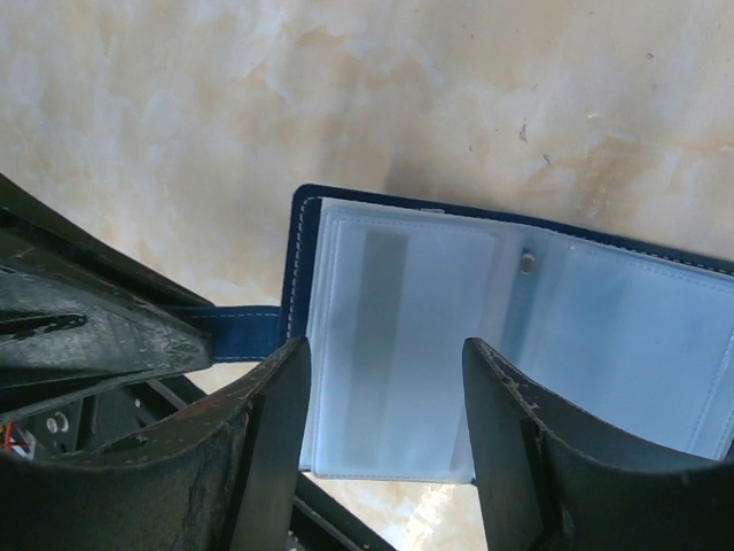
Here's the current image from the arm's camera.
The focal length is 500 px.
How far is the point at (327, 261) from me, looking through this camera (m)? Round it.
~0.15 metres

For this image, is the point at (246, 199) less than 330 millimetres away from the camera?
Yes

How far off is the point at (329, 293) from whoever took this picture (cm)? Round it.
~16 centimetres

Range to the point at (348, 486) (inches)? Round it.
~9 inches

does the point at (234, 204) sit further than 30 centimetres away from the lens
No

